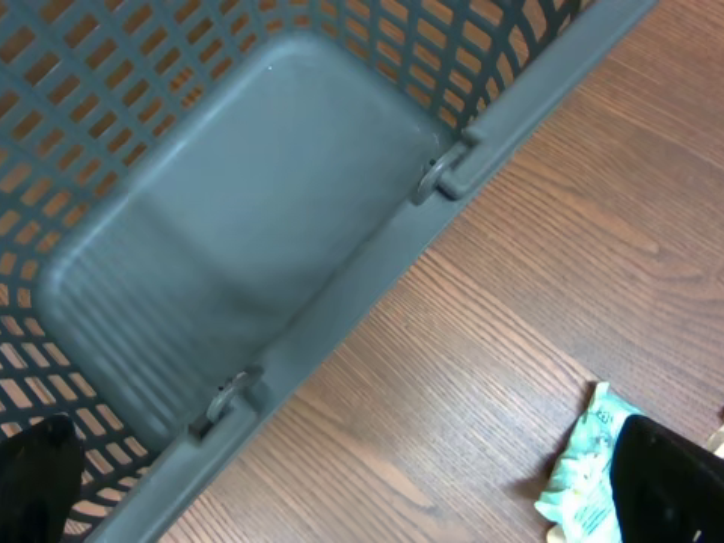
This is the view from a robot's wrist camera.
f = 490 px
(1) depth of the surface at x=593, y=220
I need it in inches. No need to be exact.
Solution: 17
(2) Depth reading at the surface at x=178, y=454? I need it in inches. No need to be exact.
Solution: 5
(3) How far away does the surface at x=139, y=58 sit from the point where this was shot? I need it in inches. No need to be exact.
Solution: 14
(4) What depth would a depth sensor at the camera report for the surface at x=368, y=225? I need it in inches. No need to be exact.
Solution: 17
